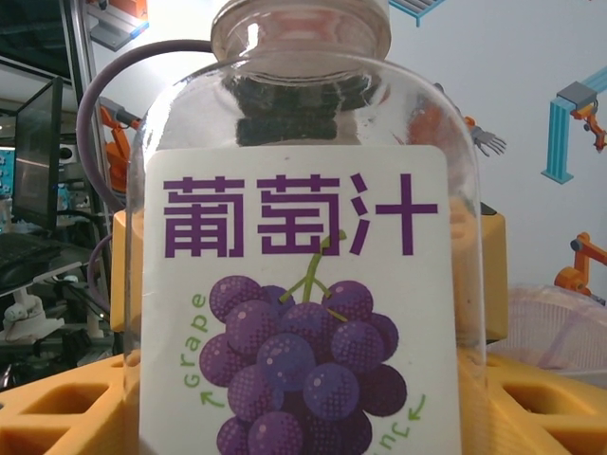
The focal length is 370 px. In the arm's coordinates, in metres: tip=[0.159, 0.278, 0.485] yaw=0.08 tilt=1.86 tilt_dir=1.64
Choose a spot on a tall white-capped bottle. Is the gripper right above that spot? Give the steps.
Tall white-capped bottle: pixel (304, 284)
Going straight down, the gripper lands at: (306, 362)
Offset right in the image ≈ 0.001 m
Offset up in the image ≈ -0.026 m, after correcting for the viewing angle (in raw pixels, the point is above the landing spot)
Image right, in the arm's axes = (cos(yaw), sin(yaw)) = (cos(0.08), sin(0.08)) = (0.997, 0.080)
Image up, in the arm's axes = (-sin(yaw), cos(yaw)) = (-0.080, 0.997)
Move = offset right × image right + offset up × image up = 0.001 × (0.997, 0.080) + (-0.026) × (-0.080, 0.997) = (0.003, -0.026) m
New position = tip + move = (0.159, 0.278) + (0.003, -0.026) = (0.162, 0.252) m
Distance to move = √(0.003² + (-0.026)²) = 0.026 m
Lined up (within 0.02 m)? 0.026 ≥ 0.02, so no
